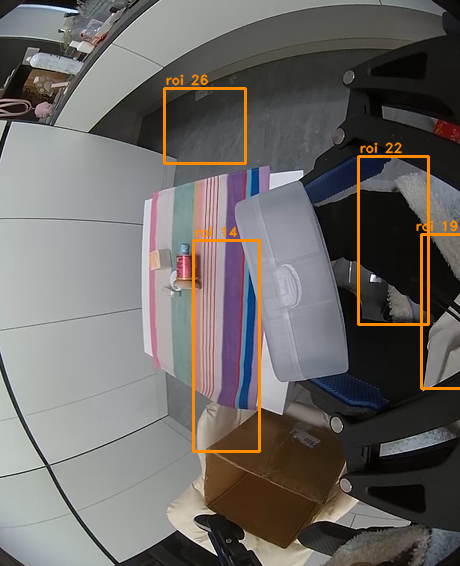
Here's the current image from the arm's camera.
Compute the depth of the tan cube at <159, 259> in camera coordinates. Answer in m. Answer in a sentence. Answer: The camera is 0.628 metres from the tan cube at <159, 259>.
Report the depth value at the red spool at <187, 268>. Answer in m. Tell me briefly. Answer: Close to 0.557 metres.
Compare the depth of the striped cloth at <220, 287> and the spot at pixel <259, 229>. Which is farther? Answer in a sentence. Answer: The striped cloth at <220, 287> is the farther one.
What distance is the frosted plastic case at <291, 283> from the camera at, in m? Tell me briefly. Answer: About 0.085 metres.
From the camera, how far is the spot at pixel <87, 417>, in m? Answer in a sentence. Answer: The camera is 0.993 metres from the spot at pixel <87, 417>.
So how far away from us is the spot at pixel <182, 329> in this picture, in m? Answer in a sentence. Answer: The spot at pixel <182, 329> sits about 0.657 metres away.
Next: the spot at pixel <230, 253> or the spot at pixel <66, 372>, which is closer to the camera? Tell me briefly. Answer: The spot at pixel <230, 253>, it seems.
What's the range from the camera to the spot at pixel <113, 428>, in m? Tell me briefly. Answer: 1.145 metres.
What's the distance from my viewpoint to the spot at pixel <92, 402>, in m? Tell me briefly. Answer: Close to 1.023 metres.
